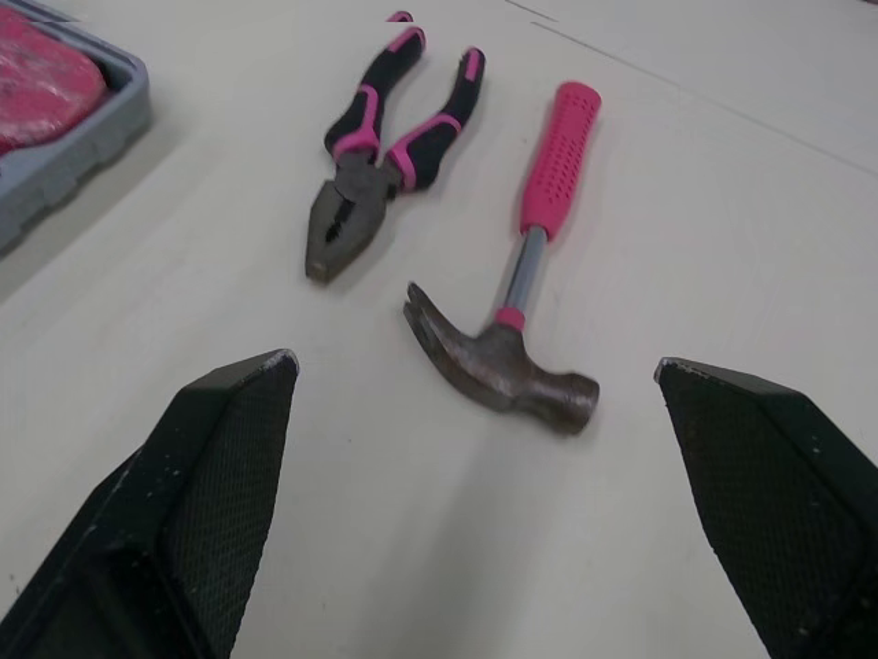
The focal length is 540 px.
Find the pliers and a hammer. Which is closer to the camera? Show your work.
Pliers: pixel (349, 209), depth ~ 19.7 cm
Hammer: pixel (489, 367), depth ~ 17.5 cm
Comparison: 17.5 < 19.7
Answer: hammer
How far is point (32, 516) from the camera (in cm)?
13.7
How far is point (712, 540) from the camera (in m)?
0.084
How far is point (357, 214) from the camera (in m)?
0.198
